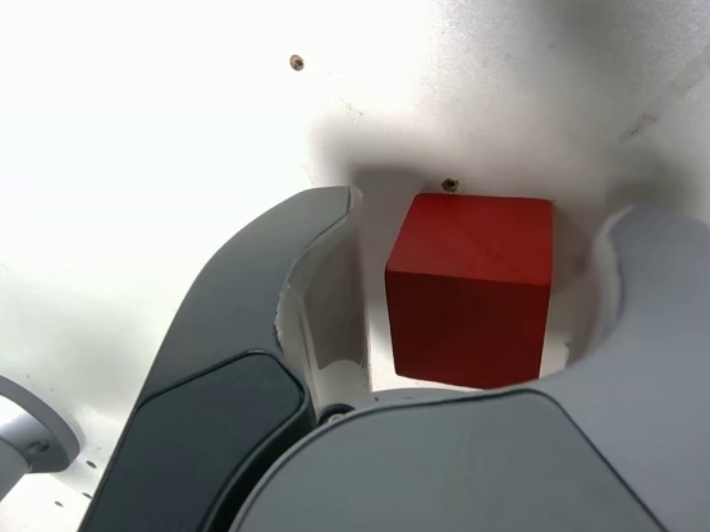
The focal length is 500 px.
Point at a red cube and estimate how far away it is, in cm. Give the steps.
Location: (468, 270)
Endpoints: (387, 288), (549, 295)
Span in pixels = sqrt((549 - 387)^2 + (295 - 288)^2) = 162 px
Actual span: about 4.0 cm
Depth = focal length * actual span / span in pixels = 500 * 4.0 / 162 = 12.3 cm
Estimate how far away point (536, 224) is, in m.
0.137
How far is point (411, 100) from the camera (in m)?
0.143
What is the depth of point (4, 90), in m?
0.188
